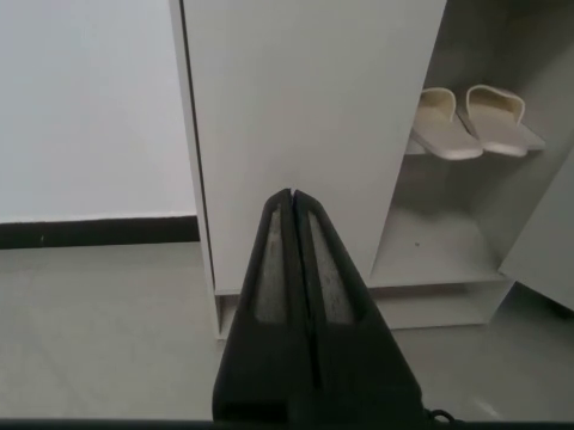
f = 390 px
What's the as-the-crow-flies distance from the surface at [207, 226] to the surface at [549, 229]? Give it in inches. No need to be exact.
19
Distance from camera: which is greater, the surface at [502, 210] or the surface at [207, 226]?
surface at [502, 210]
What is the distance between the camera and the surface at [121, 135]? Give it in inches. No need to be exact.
28
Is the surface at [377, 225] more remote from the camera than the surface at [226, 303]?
No
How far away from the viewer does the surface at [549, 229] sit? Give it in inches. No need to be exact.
23
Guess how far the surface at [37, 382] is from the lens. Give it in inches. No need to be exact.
25
